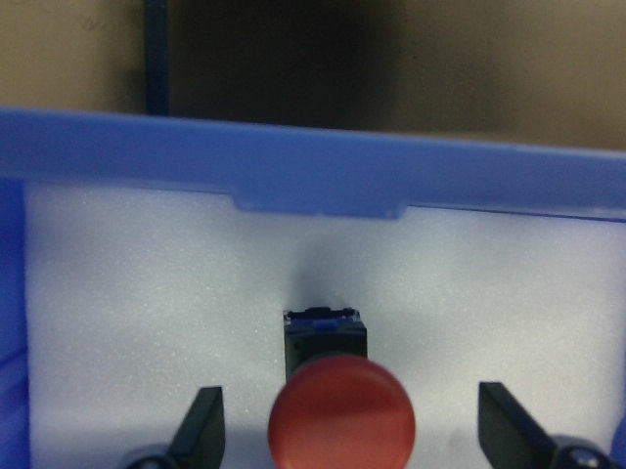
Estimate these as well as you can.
Need depth of the surface at (408, 55) from the camera. [cm] Number only.
21.3
What's the range from the camera to the surface at (370, 128), in cm? Number only.
21.6
Depth of the surface at (210, 37) from the viewer, in cm? Number only.
20.6
Straight-line distance, the surface at (210, 37) to the surface at (408, 55), in cm? Number only.
9.2
How far is the surface at (20, 200) from where the picture was taken, in cm? Number only.
17.7
What's the camera depth reading for the surface at (452, 260), in cm? Number only.
19.6
Say the depth of the surface at (454, 305). [cm] Number only.
19.8
